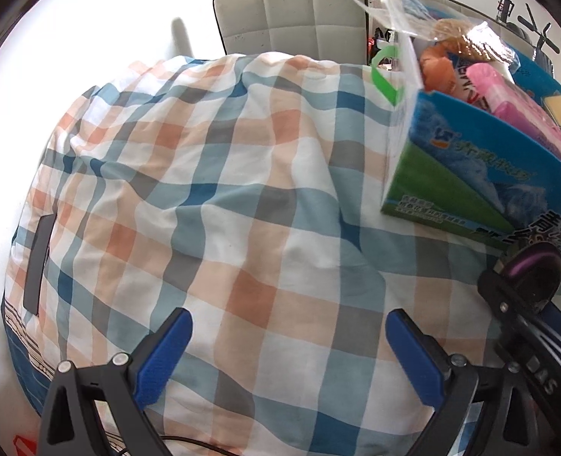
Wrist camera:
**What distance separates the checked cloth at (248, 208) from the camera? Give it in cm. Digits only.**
16.8

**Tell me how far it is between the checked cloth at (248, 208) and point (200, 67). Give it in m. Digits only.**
0.295

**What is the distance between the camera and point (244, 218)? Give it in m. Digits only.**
0.165

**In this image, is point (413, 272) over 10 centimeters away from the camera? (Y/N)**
Y

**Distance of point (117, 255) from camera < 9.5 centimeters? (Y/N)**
N

